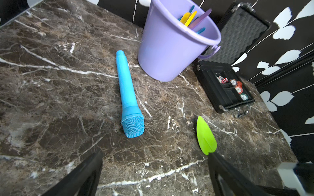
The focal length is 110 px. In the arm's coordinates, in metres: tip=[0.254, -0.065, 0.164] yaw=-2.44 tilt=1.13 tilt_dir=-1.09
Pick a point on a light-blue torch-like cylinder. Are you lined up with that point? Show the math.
Light-blue torch-like cylinder: at (127, 91)
Going straight down, the gripper lands at: (120, 168)
Offset right in the picture ≈ -0.015 m (as if seen from straight overhead; perspective puts the point's pixel right of the landing spot)
Offset up in the picture ≈ 0.140 m
Picture right, in the arm's axes = (cos(yaw), sin(yaw)) = (cos(-2.44), sin(-2.44)) = (-0.764, -0.645)
Picture up, in the arm's axes = (-sin(yaw), cos(yaw)) = (0.645, -0.764)
Move = offset right × picture right + offset up × picture up = -0.015 × (-0.764, -0.645) + 0.140 × (0.645, -0.764) = (0.102, -0.097) m
Goal = tip + move = (0.254, -0.065) + (0.102, -0.097) = (0.356, -0.162) m
Length of the move = √(0.102² + (-0.097)²) = 0.141 m
Lined up (within 0.02 m)? 0.141 ≥ 0.02, so no
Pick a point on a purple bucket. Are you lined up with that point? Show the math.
Purple bucket: at (163, 50)
Going straight down, the gripper lands at: (120, 168)
Offset right in the picture ≈ 0.040 m
Offset up in the picture ≈ 0.218 m
Picture right, in the arm's axes = (cos(yaw), sin(yaw)) = (cos(-2.44), sin(-2.44)) = (-0.764, -0.645)
Picture up, in the arm's axes = (-sin(yaw), cos(yaw)) = (0.645, -0.764)
Move = offset right × picture right + offset up × picture up = 0.040 × (-0.764, -0.645) + 0.218 × (0.645, -0.764) = (0.110, -0.192) m
Goal = tip + move = (0.254, -0.065) + (0.110, -0.192) = (0.364, -0.257) m
Length of the move = √(0.110² + (-0.192)²) = 0.221 m
Lined up (within 0.02 m)? 0.221 ≥ 0.02, so no
